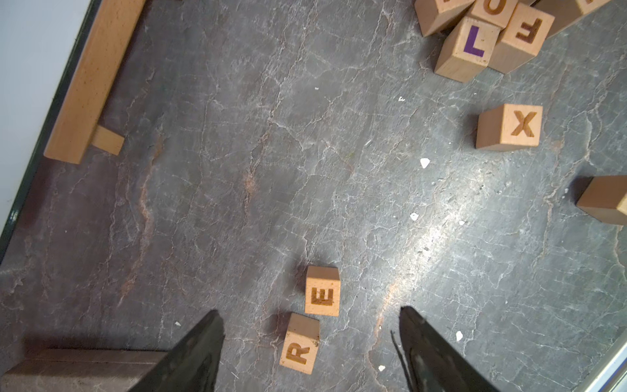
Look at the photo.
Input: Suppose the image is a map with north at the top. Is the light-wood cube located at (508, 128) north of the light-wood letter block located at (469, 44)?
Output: no
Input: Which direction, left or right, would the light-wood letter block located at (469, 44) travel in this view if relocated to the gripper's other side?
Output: left
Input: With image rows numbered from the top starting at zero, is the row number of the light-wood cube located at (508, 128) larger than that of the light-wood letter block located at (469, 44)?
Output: yes
